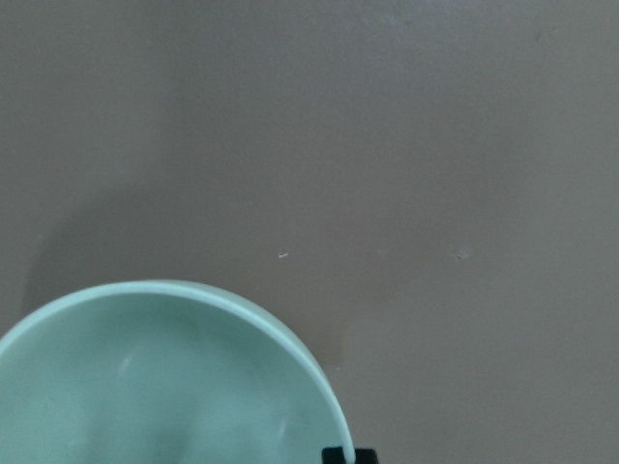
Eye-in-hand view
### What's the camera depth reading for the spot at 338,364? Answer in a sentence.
The distance between the lens and the spot at 338,364 is 197 mm.

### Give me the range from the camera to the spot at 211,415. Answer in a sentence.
By my estimate, the spot at 211,415 is 191 mm from the camera.

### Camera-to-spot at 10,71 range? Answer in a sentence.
In this image, the depth of the spot at 10,71 is roughly 179 mm.

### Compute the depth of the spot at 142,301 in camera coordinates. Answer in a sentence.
In this image, the depth of the spot at 142,301 is roughly 177 mm.

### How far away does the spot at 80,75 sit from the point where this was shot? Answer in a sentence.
Seen from the camera, the spot at 80,75 lies at a depth of 180 mm.

